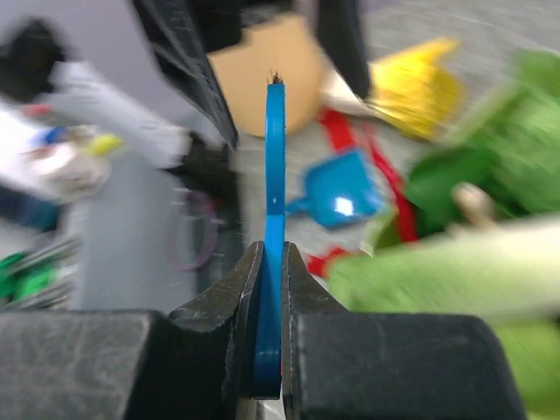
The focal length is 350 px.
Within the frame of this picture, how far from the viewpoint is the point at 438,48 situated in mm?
454

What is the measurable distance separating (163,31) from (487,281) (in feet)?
1.003

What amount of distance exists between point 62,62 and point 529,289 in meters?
0.570

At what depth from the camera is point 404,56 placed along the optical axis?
49.0 cm

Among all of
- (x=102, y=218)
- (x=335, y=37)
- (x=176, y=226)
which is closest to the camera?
(x=335, y=37)

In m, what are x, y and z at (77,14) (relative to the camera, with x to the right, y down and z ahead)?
(-0.404, -0.374, 0.657)

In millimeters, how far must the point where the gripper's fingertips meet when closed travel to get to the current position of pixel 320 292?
62

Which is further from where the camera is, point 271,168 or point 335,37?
point 335,37

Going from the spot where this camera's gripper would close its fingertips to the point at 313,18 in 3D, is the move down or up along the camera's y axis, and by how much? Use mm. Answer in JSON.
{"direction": "up", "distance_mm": 133}

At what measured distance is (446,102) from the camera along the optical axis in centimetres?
51.7

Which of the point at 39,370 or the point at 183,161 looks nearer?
the point at 39,370

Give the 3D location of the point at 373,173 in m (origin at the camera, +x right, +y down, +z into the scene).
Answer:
(0.139, -0.055, 0.554)

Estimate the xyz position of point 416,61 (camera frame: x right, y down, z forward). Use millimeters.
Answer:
(178, -200, 466)

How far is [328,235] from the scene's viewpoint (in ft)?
1.809

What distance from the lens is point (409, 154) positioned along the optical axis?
0.536 meters

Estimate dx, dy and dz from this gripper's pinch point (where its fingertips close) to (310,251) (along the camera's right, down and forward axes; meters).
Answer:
(0.043, 0.052, 0.407)

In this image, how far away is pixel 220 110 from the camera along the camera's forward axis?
16.9cm

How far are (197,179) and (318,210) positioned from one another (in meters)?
0.219

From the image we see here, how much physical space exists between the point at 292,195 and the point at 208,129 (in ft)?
1.028

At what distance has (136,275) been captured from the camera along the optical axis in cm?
73.1

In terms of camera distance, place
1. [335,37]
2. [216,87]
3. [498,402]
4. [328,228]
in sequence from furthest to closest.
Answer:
[328,228] > [335,37] > [216,87] > [498,402]

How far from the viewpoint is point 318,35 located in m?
0.213

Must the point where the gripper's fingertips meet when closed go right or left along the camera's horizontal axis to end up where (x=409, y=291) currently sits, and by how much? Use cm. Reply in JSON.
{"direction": "right", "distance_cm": 12.2}

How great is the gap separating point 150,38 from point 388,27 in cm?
60.7

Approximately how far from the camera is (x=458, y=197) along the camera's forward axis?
0.377 metres

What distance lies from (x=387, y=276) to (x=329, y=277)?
0.066 metres
